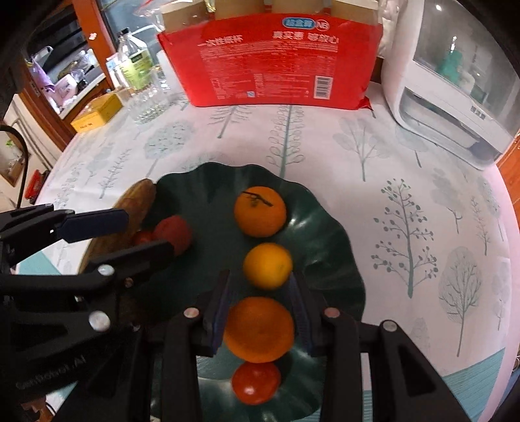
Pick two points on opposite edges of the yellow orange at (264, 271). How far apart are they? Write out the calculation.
True size ≈ 3.2 cm
Opposite edges: (257, 286), (278, 245)
Size in pixels = √((278 - 257)² + (286 - 245)²) = 46 px
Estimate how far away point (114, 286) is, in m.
0.062
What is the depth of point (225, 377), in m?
0.120
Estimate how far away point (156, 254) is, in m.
0.095
